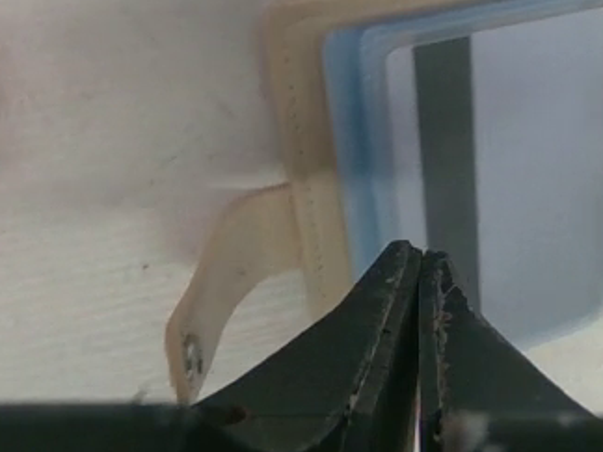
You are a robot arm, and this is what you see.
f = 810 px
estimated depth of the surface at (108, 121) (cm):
16.5
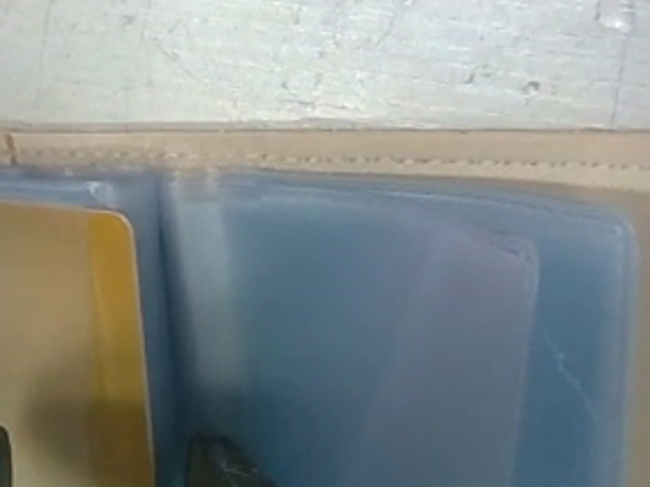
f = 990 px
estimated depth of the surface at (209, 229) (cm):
13.6
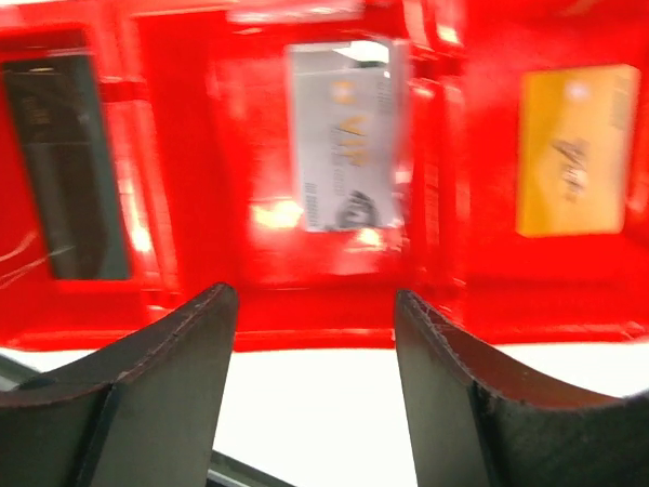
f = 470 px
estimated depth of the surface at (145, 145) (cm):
18.9
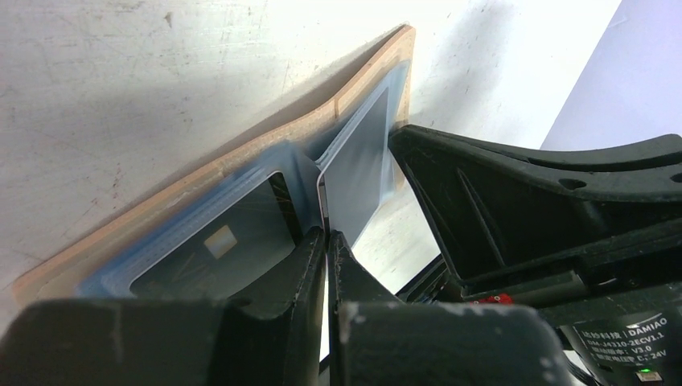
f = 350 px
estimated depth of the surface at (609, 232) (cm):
13.2
